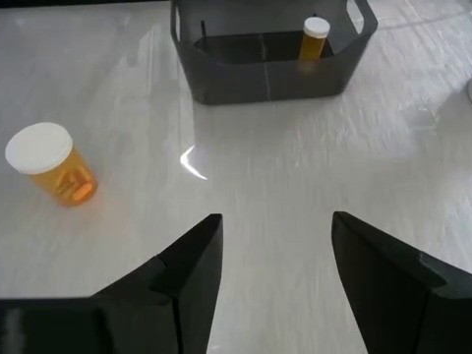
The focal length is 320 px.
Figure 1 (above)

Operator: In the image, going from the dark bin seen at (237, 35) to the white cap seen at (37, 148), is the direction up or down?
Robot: down
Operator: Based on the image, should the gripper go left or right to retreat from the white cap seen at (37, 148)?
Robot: right
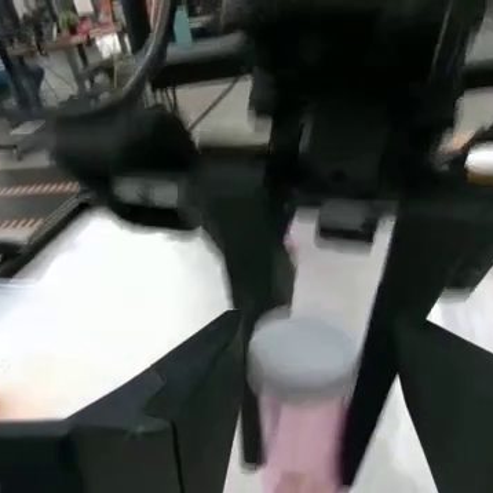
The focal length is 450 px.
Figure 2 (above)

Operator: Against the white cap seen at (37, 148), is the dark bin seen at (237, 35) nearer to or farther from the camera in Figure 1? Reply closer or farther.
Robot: farther
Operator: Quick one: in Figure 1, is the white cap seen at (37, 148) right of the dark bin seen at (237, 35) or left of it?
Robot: left
